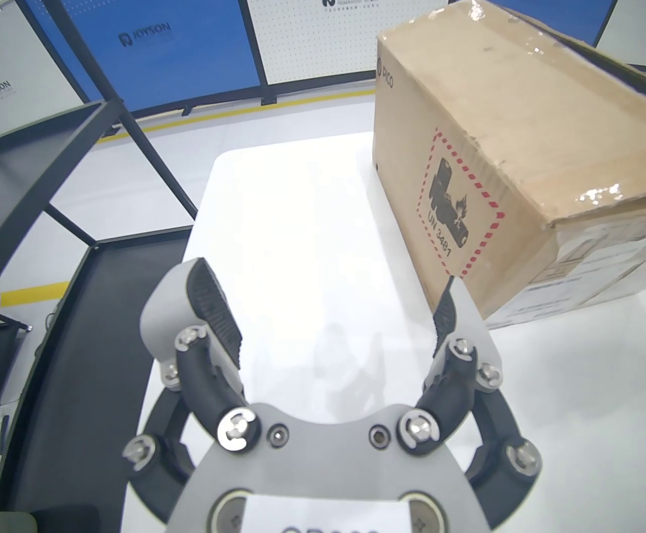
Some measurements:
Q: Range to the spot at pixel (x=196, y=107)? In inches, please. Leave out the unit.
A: 76.9
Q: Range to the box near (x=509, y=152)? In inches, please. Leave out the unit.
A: 4.9
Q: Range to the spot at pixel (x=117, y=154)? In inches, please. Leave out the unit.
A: 68.7
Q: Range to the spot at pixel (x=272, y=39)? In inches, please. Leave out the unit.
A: 64.9
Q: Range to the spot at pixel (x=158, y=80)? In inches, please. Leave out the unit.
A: 68.4
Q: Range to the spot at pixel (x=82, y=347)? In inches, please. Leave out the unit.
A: 20.5
